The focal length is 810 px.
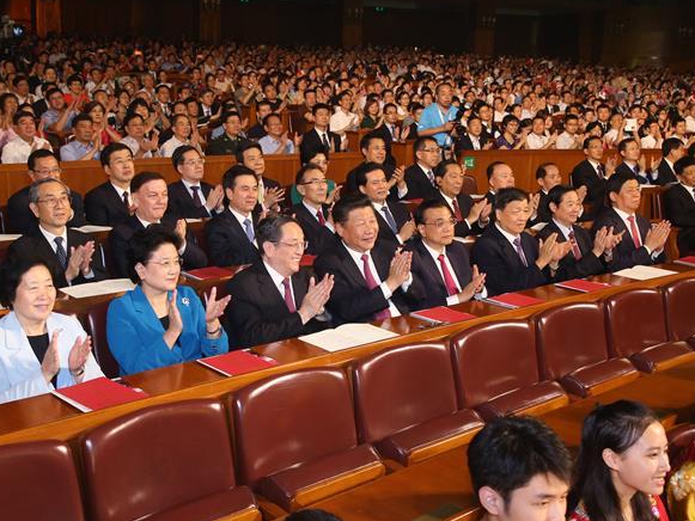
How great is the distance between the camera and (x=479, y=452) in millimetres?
1707

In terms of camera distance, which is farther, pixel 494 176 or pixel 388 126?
pixel 388 126

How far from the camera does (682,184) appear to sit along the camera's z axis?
704 centimetres

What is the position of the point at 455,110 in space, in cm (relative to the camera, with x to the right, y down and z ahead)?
(133, -186, 1015)

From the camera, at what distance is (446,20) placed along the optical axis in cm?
2209

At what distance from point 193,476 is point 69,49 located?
39.2 feet

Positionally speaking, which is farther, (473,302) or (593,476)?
(473,302)

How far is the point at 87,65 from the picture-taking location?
11158 mm

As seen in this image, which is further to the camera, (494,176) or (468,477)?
(494,176)

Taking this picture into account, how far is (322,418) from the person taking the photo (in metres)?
2.46

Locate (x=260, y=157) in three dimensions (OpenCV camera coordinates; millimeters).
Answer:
(-633, -747, 5809)

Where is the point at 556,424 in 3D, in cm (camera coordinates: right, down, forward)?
(65, 52, 257)

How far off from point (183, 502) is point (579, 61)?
2238 centimetres

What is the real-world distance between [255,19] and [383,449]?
60.4ft

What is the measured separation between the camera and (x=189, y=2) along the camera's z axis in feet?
57.4

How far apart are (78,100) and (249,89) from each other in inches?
112

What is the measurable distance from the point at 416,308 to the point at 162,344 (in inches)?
56.0

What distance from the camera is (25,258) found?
2.58 metres

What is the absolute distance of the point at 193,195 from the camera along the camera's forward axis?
5513 millimetres

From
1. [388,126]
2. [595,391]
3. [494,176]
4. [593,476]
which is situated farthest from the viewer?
[388,126]

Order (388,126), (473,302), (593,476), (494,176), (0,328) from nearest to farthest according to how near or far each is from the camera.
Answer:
(593,476) < (0,328) < (473,302) < (494,176) < (388,126)

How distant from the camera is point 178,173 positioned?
234 inches

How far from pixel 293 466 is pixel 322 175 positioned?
300cm
